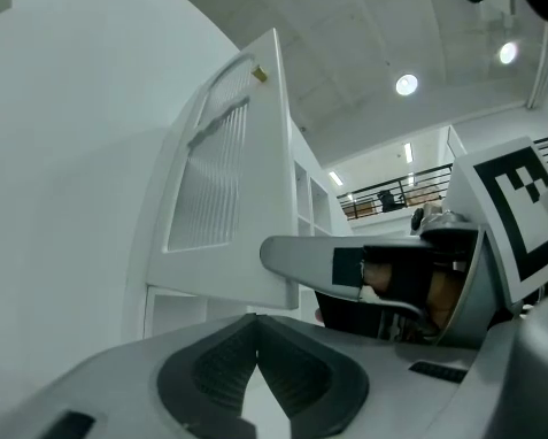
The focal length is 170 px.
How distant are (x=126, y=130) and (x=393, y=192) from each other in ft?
18.708

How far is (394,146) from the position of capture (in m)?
4.613

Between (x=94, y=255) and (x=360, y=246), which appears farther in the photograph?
(x=94, y=255)

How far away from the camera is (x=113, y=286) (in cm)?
36.5

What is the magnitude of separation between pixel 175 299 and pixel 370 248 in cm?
61.3

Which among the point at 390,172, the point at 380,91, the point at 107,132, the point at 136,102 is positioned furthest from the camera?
the point at 390,172

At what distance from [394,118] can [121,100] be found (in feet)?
20.046

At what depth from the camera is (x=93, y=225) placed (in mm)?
357

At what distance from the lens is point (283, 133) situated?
0.175 m

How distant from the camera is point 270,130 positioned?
0.187m

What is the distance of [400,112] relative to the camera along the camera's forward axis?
13.414ft

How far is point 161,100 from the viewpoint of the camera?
605 millimetres

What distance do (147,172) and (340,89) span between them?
5517mm

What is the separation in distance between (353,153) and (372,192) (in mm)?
1287

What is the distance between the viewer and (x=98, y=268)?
344mm

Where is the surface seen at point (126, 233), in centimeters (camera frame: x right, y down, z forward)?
(-46.1, 4.1, 43.5)

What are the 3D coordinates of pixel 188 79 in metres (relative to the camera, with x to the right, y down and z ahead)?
(-0.444, -0.780, 0.746)

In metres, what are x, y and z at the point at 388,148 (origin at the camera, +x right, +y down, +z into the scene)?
(3.479, -2.132, 4.656)

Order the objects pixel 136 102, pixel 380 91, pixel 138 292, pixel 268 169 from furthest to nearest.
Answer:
pixel 380 91, pixel 136 102, pixel 138 292, pixel 268 169

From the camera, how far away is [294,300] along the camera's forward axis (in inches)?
5.11

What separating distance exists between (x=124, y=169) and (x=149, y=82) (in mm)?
482

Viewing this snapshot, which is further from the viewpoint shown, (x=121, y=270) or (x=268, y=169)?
(x=121, y=270)

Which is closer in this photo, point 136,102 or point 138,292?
point 138,292
